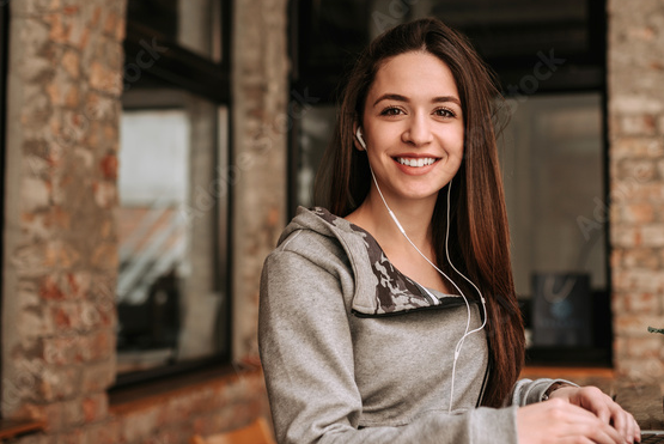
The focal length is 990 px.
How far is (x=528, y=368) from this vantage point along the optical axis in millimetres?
4922

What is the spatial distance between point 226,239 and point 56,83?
2.02 meters

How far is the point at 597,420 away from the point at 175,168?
11.6 feet

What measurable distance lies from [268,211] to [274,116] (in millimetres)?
513

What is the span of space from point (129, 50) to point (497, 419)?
10.1ft

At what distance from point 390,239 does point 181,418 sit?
265 centimetres

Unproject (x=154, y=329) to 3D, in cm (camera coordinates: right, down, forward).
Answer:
(-80, 48, 452)

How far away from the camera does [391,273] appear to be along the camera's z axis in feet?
5.66

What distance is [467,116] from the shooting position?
1.90 m

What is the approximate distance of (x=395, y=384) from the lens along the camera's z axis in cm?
168

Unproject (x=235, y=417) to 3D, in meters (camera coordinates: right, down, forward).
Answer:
(-0.47, 0.95, 4.89)

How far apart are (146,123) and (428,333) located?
114 inches

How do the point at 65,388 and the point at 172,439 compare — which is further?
the point at 172,439

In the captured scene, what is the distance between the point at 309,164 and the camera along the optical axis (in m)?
5.49

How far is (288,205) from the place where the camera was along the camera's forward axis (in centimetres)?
539

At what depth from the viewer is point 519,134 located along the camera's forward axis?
5.26 metres

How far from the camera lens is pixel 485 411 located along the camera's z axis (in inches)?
56.0

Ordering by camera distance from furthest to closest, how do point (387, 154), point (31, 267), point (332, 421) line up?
point (31, 267) → point (387, 154) → point (332, 421)

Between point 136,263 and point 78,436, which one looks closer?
point 78,436

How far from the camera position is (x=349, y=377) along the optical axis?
157 centimetres

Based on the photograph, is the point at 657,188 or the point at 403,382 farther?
the point at 657,188

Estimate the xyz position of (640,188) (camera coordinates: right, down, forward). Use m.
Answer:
(1.50, -0.16, 4.76)

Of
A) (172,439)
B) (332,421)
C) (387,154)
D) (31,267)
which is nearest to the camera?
(332,421)
